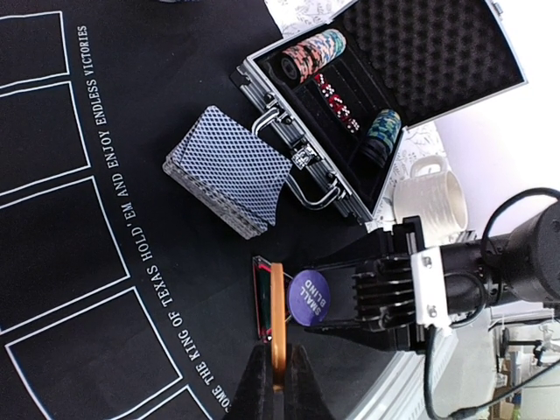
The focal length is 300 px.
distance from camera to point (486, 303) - 0.175 metres
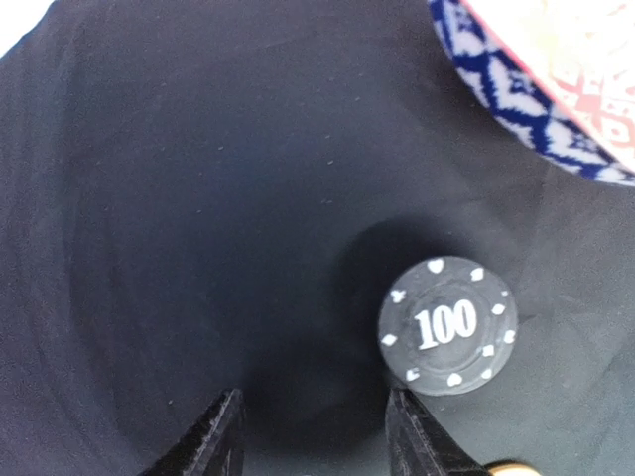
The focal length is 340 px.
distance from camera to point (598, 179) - 0.062 metres
